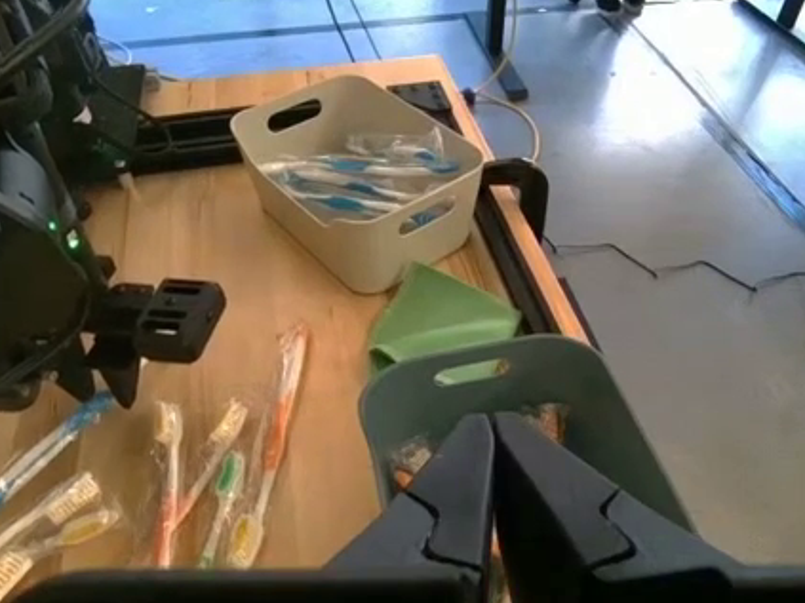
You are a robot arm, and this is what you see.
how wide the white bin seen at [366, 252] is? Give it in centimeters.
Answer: 15.3 centimeters
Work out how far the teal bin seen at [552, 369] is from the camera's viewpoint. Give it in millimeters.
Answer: 372 millimeters
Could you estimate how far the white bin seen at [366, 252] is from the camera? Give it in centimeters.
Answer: 46.0 centimeters
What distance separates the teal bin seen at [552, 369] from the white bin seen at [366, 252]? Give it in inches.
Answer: 6.8 inches
